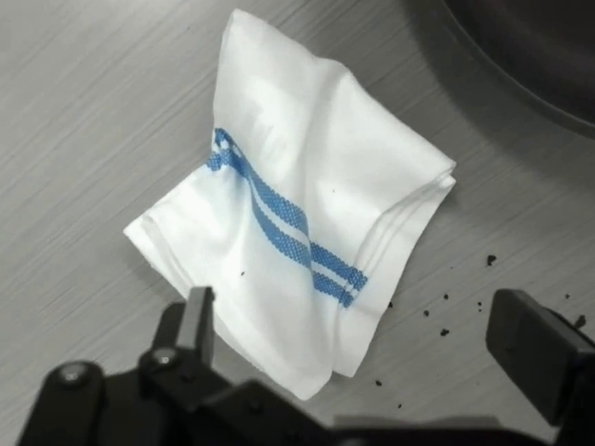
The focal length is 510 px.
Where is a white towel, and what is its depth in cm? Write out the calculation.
Position in the image: (289, 226)
Edges: (219, 335), (354, 77)
Apparent size = sqrt((354 - 219)^2 + (335 - 77)^2) = 291 px
Actual size: about 15.9 cm
Depth = focal length * actual size / apparent size = 510 * 15.9 / 291 = 27.9 cm
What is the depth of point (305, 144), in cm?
25.6
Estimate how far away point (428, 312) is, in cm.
30.9
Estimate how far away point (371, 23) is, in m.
0.263
